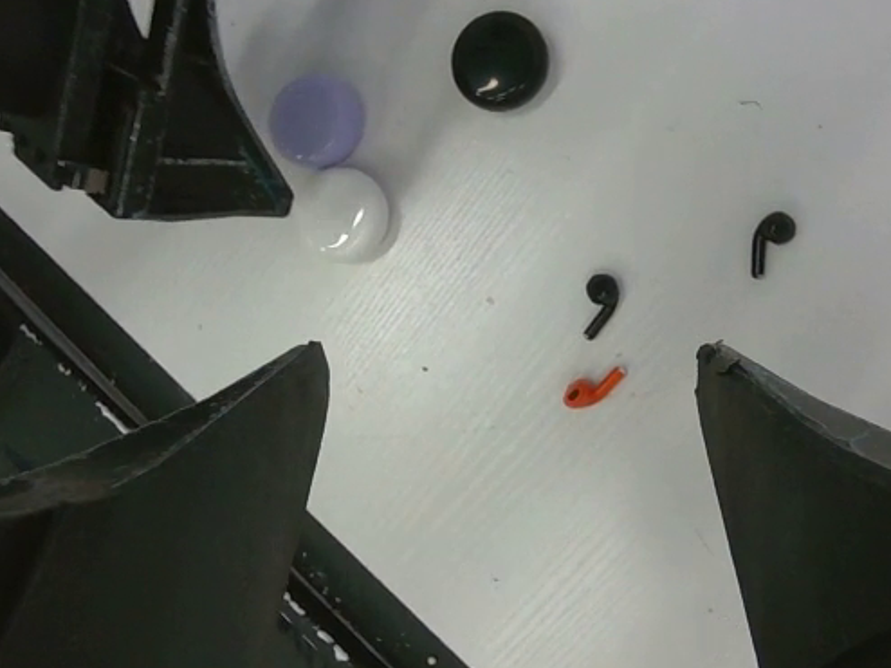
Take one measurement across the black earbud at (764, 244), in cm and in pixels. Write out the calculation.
Physical size ≈ 2.6 cm
Endpoints: (752, 260), (788, 215)
Size in the image = √((788 - 752)² + (260 - 215)²) = 58 px
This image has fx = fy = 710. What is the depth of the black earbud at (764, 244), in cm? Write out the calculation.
Distance = focal length · physical size / size in the image = 710 · 2.6 / 58 = 31.8 cm
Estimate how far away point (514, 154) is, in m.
0.36
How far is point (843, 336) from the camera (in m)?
0.33
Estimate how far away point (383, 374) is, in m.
0.37
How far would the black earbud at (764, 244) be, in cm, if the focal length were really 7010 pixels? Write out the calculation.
Distance = focal length · physical size / size in the image = 7010 · 2.6 / 58 = 314.2 cm
